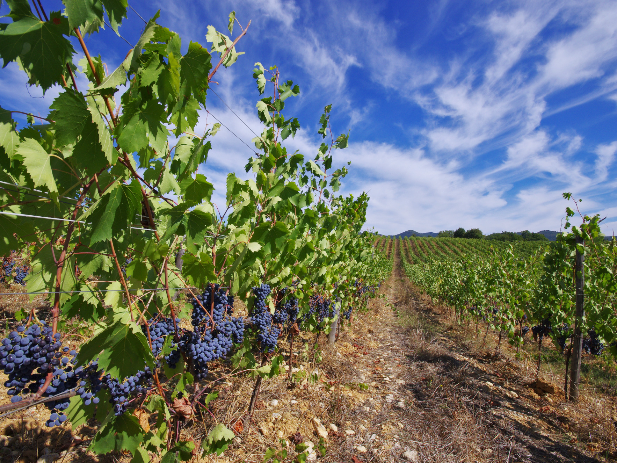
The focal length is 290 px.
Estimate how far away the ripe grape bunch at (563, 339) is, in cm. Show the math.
Opposite edges: (565, 322), (561, 351)
Real size: about 26.6 cm
Size in pixels = sqrt((565 - 561)^2 + (351 - 322)^2) = 29 px
Distance = focal length * real size / size in pixels = 290 * 26.6 / 29 = 266.0 cm
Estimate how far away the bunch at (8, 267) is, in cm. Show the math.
Opposite edges: (9, 257), (3, 281)
Real size: about 21.7 cm
Size in pixels = sqrt((9 - 3)^2 + (281 - 257)^2) = 25 px
Distance = focal length * real size / size in pixels = 290 * 21.7 / 25 = 251.7 cm
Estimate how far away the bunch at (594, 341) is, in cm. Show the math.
Opposite edges: (593, 328), (593, 355)
Real size: about 22.4 cm
Size in pixels = 355 - 328 = 27 px
Distance = focal length * real size / size in pixels = 290 * 22.4 / 27 = 240.6 cm
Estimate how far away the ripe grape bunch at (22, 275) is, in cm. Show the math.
Opposite edges: (26, 265), (22, 285)
Real size: about 17.4 cm
Size in pixels = sqrt((26 - 22)^2 + (285 - 265)^2) = 20 px
Distance = focal length * real size / size in pixels = 290 * 17.4 / 20 = 252.3 cm
